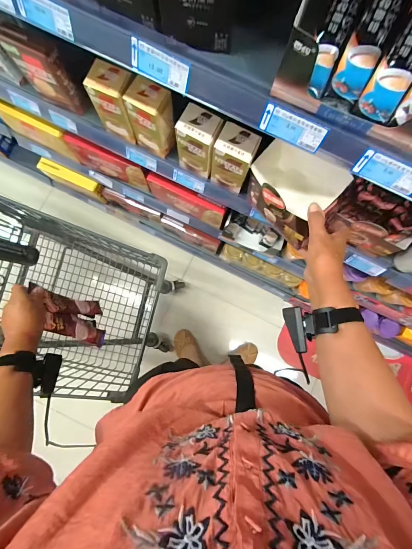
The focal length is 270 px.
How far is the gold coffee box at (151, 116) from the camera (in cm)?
56.2
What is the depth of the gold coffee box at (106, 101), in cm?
56.2
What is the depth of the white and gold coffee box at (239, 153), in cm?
55.4
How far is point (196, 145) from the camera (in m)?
0.528
